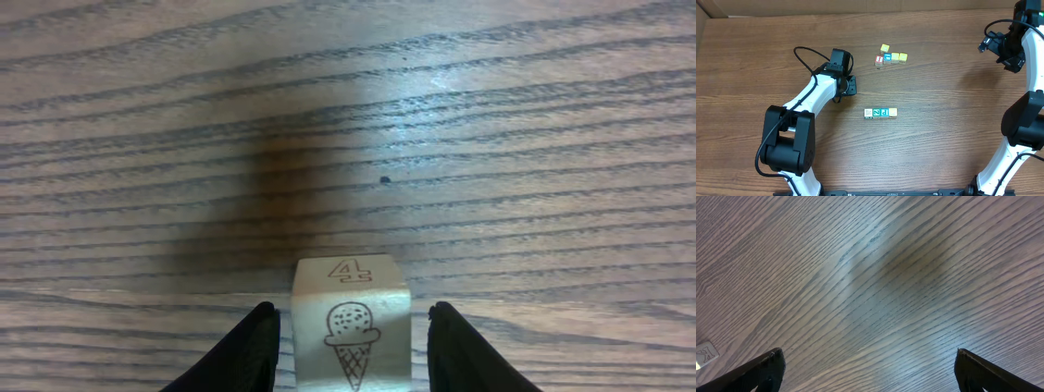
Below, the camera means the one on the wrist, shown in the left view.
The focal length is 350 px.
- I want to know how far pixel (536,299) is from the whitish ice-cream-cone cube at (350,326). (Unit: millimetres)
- Approximately 74 millimetres.
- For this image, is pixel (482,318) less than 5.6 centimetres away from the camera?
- nope
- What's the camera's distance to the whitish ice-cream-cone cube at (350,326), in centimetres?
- Estimated at 8.8 centimetres.
